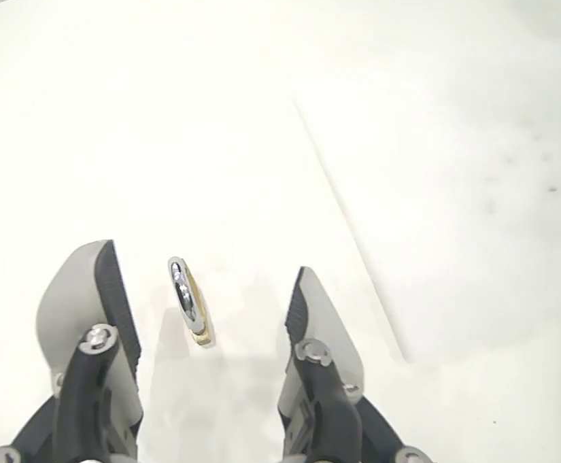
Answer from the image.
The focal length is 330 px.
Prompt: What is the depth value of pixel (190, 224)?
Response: roughly 21.0 cm

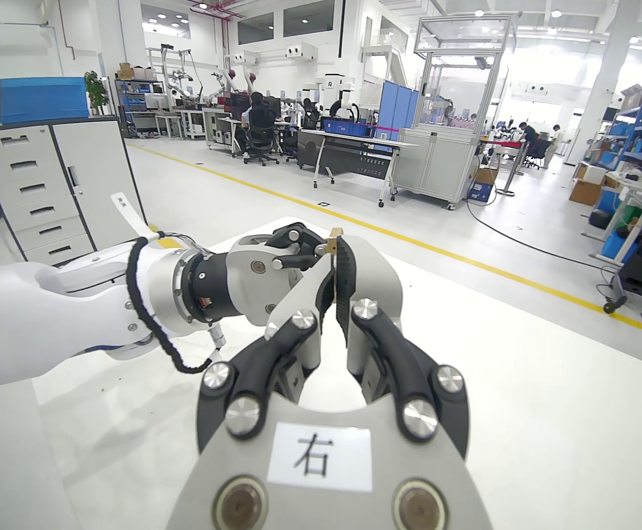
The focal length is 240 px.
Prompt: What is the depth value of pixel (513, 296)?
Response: roughly 158.1 cm

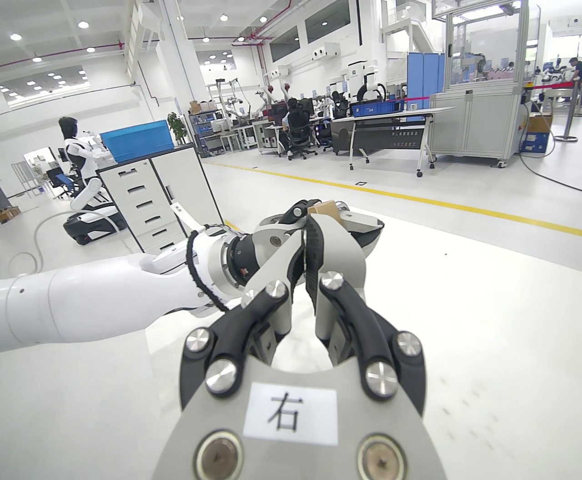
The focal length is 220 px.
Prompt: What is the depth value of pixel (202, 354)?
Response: roughly 6.7 cm

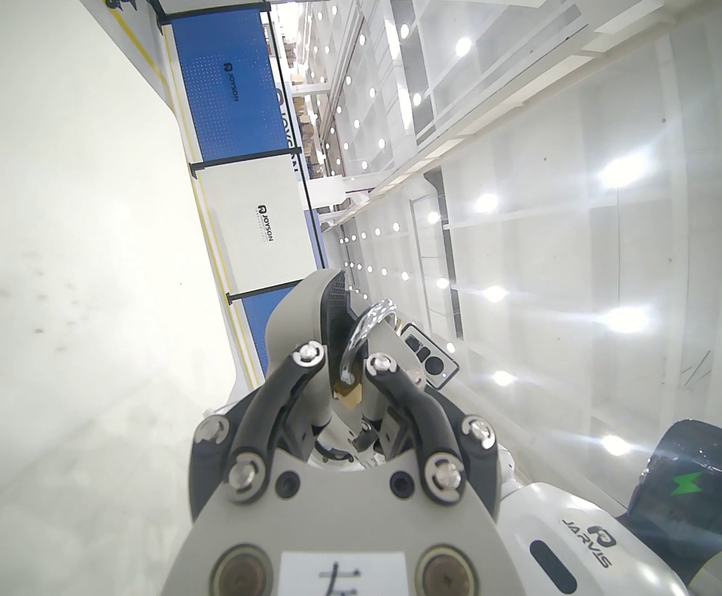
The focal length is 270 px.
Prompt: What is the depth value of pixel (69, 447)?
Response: roughly 18.4 cm

